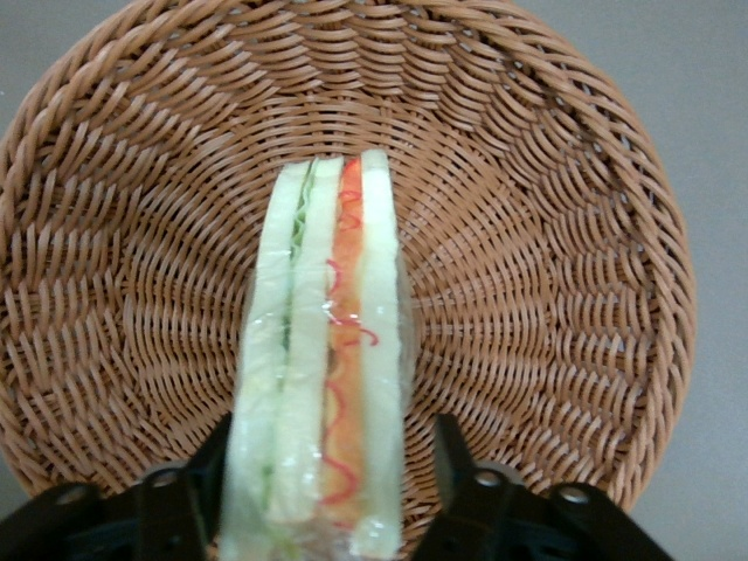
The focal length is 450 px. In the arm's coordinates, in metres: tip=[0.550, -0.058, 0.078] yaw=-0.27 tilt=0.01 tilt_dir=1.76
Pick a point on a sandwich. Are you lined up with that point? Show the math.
Sandwich: at (323, 351)
Spot straight below the gripper: (343, 431)
Offset right in the image ≈ -0.004 m
Offset up in the image ≈ 0.037 m
Image right, in the arm's axes = (cos(yaw), sin(yaw)) = (cos(-0.27), sin(-0.27)) = (0.964, -0.267)
Image up, in the arm's axes = (-sin(yaw), cos(yaw)) = (0.267, 0.964)
Move = offset right × image right + offset up × image up = -0.004 × (0.964, -0.267) + 0.037 × (0.267, 0.964) = (0.006, 0.037) m
New position = tip + move = (0.550, -0.058) + (0.006, 0.037) = (0.556, -0.021) m
Distance to move = √(0.006² + 0.037²) = 0.037 m
Lined up (within 0.02 m)? 0.037 ≥ 0.02, so no
